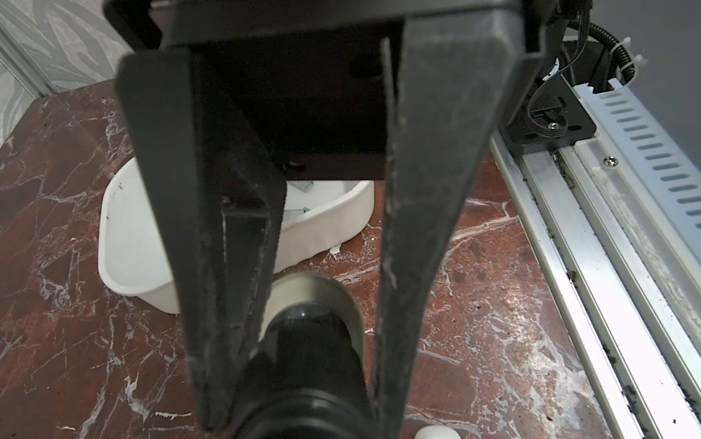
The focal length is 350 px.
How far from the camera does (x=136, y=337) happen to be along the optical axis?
29.3 cm

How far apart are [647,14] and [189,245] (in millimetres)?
551

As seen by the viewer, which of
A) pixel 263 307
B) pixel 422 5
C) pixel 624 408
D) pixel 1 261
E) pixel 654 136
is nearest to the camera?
pixel 422 5

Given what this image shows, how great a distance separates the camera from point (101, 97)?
567 mm

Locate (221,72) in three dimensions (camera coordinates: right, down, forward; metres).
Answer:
(-0.029, -0.031, 0.079)

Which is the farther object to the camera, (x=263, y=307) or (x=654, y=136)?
(x=654, y=136)

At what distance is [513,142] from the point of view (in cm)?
35.0

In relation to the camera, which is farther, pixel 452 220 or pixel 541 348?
pixel 541 348

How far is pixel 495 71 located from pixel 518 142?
1.033 ft

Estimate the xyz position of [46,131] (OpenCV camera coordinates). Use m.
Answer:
(-0.498, -0.135, 0.533)

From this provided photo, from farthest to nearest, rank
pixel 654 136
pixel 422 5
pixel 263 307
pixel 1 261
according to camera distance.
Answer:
1. pixel 1 261
2. pixel 654 136
3. pixel 263 307
4. pixel 422 5

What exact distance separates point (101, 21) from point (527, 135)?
0.703 metres

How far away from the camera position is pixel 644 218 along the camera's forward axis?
0.974 ft

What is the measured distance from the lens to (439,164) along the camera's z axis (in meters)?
0.065

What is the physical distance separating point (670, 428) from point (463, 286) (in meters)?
0.130

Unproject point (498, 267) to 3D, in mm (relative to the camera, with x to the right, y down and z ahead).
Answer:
(112, 36, 290)

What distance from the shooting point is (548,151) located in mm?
353

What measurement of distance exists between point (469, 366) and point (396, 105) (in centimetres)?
22.7

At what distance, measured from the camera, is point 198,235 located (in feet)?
0.234

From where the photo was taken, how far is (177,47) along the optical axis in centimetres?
7.1

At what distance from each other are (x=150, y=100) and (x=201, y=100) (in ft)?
0.034

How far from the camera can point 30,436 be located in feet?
0.832

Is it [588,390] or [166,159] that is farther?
[588,390]
